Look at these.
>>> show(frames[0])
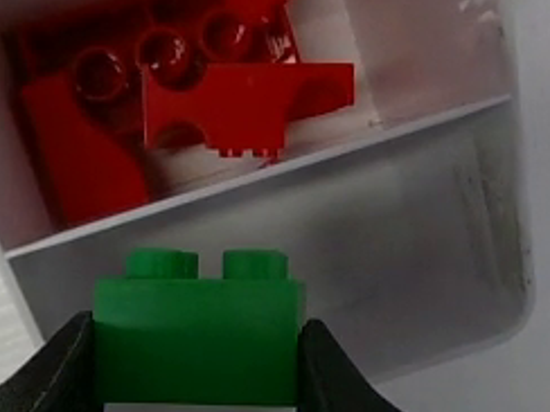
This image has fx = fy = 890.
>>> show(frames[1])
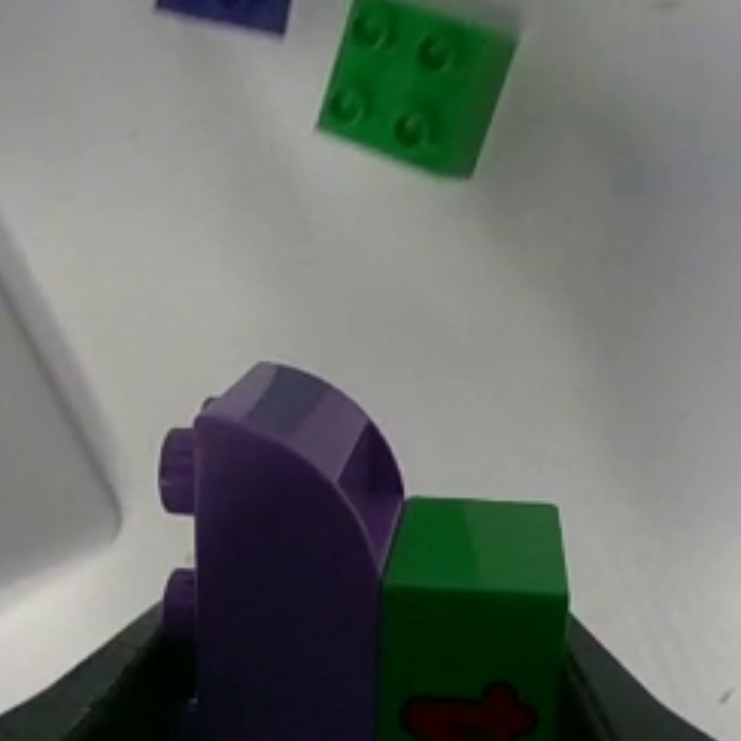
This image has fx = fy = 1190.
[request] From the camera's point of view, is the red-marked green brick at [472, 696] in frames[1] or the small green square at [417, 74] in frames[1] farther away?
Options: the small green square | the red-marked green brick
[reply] the small green square
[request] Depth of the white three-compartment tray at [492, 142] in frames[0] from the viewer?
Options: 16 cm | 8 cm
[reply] 16 cm
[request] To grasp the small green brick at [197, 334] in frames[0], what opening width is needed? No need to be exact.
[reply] 2 cm
